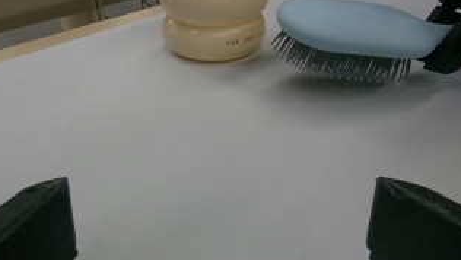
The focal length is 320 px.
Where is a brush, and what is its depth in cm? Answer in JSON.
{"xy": [359, 46], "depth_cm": 23.1}
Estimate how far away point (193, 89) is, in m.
0.273
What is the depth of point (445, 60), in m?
0.242
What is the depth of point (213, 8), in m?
0.265
